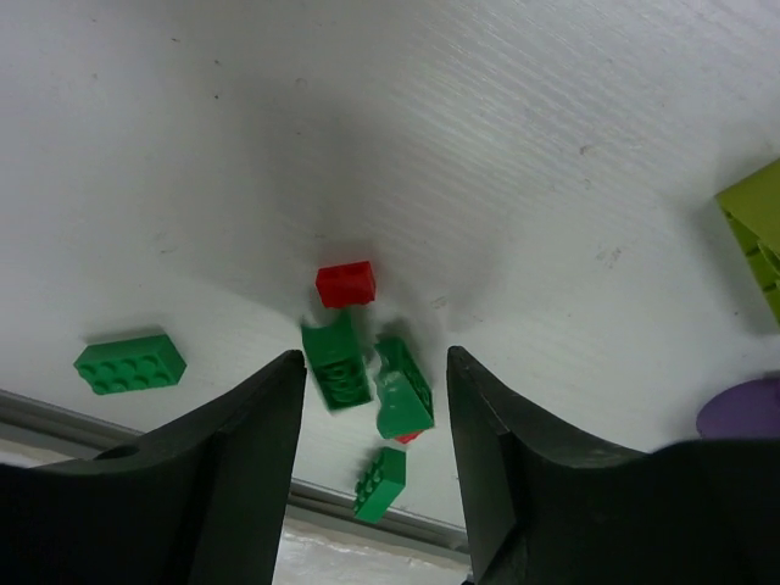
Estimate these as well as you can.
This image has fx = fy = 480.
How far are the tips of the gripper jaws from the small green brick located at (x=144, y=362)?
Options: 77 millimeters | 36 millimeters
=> 77 millimeters
